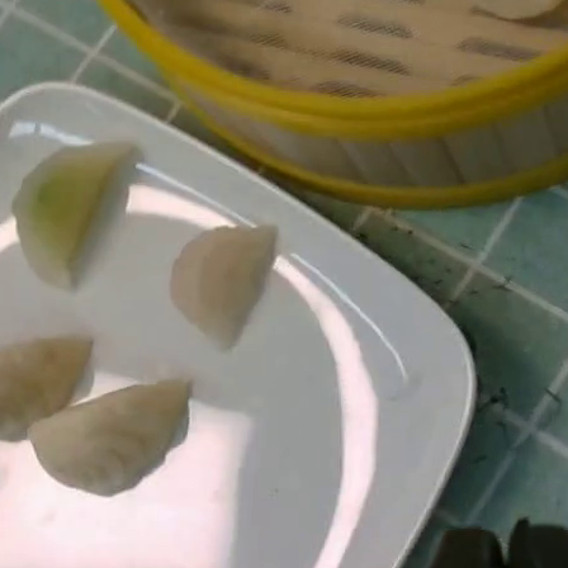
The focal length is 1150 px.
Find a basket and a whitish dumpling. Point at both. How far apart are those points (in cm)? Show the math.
Basket: pixel (405, 100), depth ≈ 36.1 cm
Whitish dumpling: pixel (4, 388), depth ≈ 41.4 cm
Gap in the image plane ≈ 17.3 cm
Depth gap = 41.4 − 36.1 = 5.3 cm
Total distance = √(gap in the image plane² + depth gap²) = √(17.3² + 5.3²) = 18.1 cm
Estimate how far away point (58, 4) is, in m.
0.479
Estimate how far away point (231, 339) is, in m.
0.407
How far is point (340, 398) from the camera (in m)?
0.394
